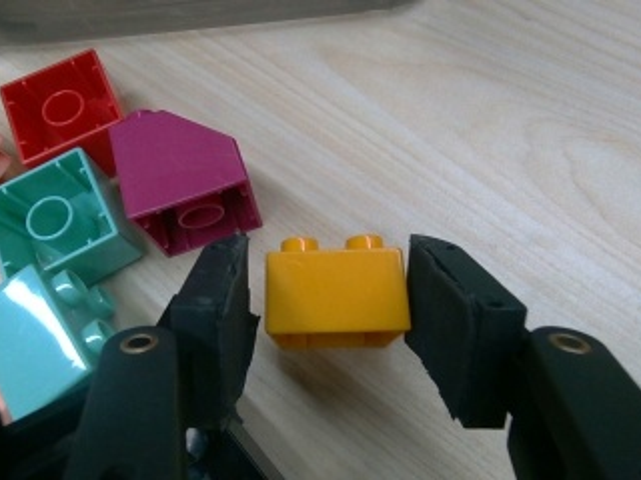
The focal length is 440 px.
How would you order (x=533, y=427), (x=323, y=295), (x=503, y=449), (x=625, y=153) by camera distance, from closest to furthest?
(x=533, y=427), (x=323, y=295), (x=503, y=449), (x=625, y=153)

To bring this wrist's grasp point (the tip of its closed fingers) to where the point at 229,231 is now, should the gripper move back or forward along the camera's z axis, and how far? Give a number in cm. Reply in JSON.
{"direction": "forward", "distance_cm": 2.3}

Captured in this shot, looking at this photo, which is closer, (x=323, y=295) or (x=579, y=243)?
(x=323, y=295)

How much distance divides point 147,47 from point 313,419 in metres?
0.146

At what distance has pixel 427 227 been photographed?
0.453 ft

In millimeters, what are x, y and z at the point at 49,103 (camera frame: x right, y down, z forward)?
(-84, -42, 128)

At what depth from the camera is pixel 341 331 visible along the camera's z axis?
8.2 centimetres

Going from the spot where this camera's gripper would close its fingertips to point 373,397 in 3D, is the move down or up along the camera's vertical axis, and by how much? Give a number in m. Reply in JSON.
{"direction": "down", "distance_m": 0.037}

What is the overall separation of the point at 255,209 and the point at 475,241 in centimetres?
6.8

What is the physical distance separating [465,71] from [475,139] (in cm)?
2.8

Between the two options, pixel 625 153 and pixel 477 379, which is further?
pixel 625 153

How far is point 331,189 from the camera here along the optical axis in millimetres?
142

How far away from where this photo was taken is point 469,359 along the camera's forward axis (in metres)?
0.070

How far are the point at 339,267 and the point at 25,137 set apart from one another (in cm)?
10.5

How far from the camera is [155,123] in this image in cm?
11.4

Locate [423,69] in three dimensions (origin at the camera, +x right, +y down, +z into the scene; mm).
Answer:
(37, -62, 159)

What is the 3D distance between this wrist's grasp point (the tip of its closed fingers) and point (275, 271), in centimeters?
3.0

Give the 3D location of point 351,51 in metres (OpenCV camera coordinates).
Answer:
(0.011, -0.070, 0.162)

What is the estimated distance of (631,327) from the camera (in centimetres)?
12.8

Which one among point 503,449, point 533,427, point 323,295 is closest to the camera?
point 533,427

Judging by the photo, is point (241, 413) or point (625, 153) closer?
point (241, 413)

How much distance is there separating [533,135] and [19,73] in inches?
7.46

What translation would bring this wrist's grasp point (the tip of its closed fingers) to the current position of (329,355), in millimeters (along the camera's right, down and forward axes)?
(1, 26, 12)

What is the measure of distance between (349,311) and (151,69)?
0.129 m

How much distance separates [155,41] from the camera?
16.3cm

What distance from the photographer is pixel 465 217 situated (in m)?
0.139

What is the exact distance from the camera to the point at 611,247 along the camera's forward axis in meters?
0.136
